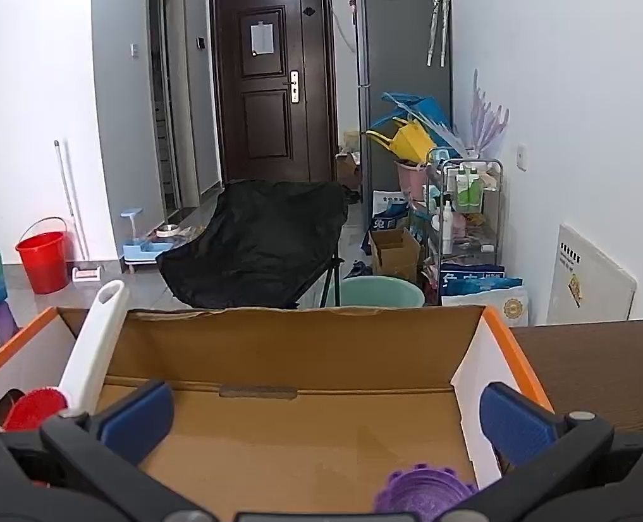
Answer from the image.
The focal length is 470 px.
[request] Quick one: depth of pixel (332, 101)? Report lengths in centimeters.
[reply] Approx. 427.7 centimeters
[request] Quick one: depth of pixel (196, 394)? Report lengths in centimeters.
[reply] Approx. 33.2 centimeters
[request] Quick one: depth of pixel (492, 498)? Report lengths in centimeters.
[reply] Approx. 6.0 centimeters
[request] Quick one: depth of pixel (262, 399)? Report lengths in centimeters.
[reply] Approx. 32.6 centimeters
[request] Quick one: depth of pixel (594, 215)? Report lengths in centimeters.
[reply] Approx. 103.7 centimeters
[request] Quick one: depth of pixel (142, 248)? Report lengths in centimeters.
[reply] Approx. 257.7 centimeters
